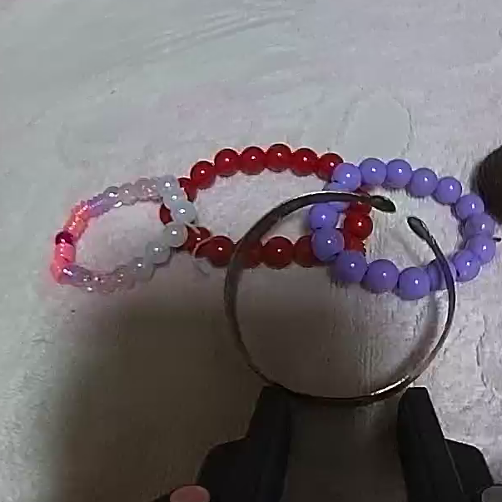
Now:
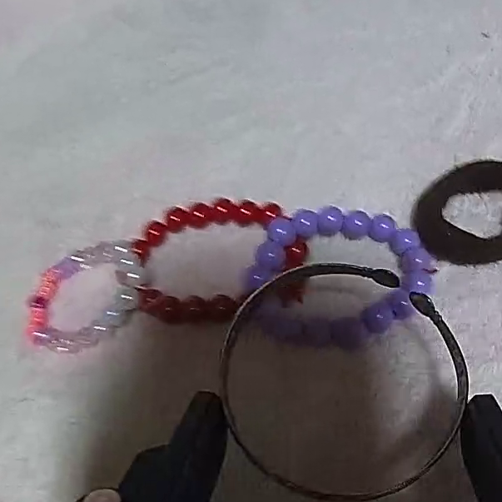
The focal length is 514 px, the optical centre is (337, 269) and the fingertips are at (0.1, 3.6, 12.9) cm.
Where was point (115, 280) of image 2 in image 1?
[156, 218]
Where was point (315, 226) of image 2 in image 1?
[381, 177]
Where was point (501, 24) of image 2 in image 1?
out of view
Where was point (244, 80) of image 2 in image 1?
[298, 39]
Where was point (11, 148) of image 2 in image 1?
[36, 89]
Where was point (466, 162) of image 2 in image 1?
out of view
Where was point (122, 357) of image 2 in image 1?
[162, 299]
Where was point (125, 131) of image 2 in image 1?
[167, 76]
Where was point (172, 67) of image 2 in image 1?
[220, 23]
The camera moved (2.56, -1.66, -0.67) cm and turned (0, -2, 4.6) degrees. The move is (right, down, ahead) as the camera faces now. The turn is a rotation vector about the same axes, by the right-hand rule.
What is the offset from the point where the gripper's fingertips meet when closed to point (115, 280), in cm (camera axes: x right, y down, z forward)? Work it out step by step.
Same point in image 1: (156, 218)
Lens distortion: too large to triangulate
Depth ≈ 18.2 cm
Right of the camera ≈ -8.4 cm
Down from the camera ≈ 0.4 cm
Offset = (right, down, depth) − fingertips = (-8.4, 0.4, 18.2) − (0.1, 3.6, 12.9) = (-8.5, -3.2, 5.3) cm
Would the fingertips close on that exact spot? no
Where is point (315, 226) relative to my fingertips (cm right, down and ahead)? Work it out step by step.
Same point in image 1: (381, 177)
Lens distortion: small
Corrected for the turn = (381, 177) rotated by (0, 2, -4.6) degrees = (392, 173)
Shift in x = 392 − 315 = 77 px
Pixels from centre = 392 − 337 = 55 px
Depth = (focal length × move right − pixels from centre × move ahead) ÷ shift = (514 × 2.56 − 55 × (-0.67)) ÷ 77 = (1315.84 − (-36.85)) ÷ 77 = 1352.69 ÷ 77 = 17.6 cm
Right of the camera = (x − centre x) × depth ÷ focal length = (315 − 337) × 17.6 ÷ 514 = -0.8 cm
Down from the camera = (y − centre y) × depth ÷ focal length = (226 − 269) × 17.6 ÷ 514 = -1.5 cm
Offset = (right, down, depth) − fingertips = (-0.8, -1.5, 17.6) − (0.1, 3.6, 12.9) = (-0.9, -5.1, 4.7) cm
Would the fingertips close on that exact spot? no
